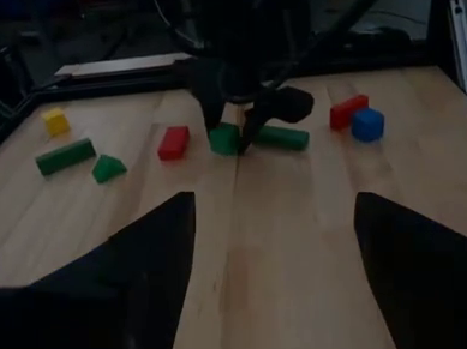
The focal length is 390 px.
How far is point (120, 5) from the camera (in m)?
3.52
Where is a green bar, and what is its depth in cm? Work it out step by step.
Position in the image: (76, 152)
Edge pixels: (40, 167), (92, 145)
Size in pixels = √((92 - 40)² + (167 - 145)²) = 56 px
Real size ≈ 7.3 cm
Depth = focal length × real size / size in pixels = 390 × 7.3 / 56 = 50.8 cm
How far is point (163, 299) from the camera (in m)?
0.08
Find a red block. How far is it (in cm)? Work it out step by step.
Position in the image: (342, 110)
Edge pixels: (330, 120), (368, 104)
Size in pixels = √((368 - 330)² + (120 - 104)²) = 41 px
Real size ≈ 5.9 cm
Depth = focal length × real size / size in pixels = 390 × 5.9 / 41 = 56.1 cm
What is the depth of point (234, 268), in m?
0.36
